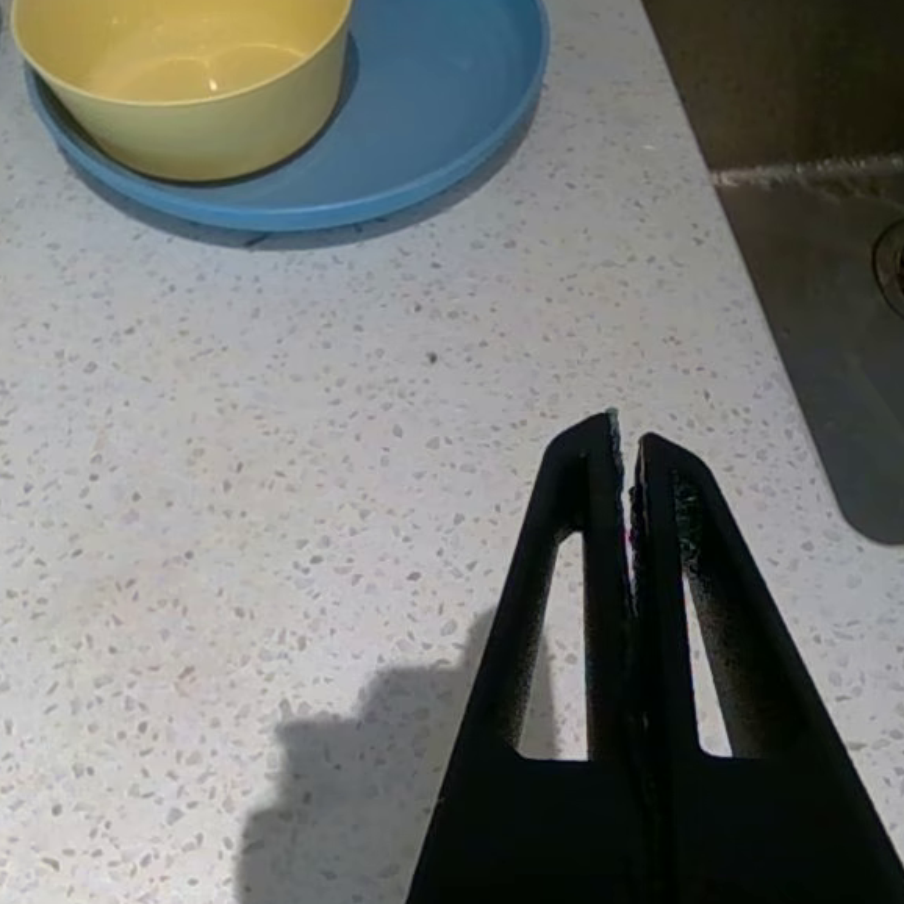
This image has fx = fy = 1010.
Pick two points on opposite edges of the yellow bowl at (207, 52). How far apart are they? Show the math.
Actual size ≈ 11.1 cm
Endpoints: (22, 52), (343, 52)
Size in the image = 343 − 22 = 321 px
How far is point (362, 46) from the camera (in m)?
0.404
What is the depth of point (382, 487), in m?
0.314
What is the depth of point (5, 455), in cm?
31.2
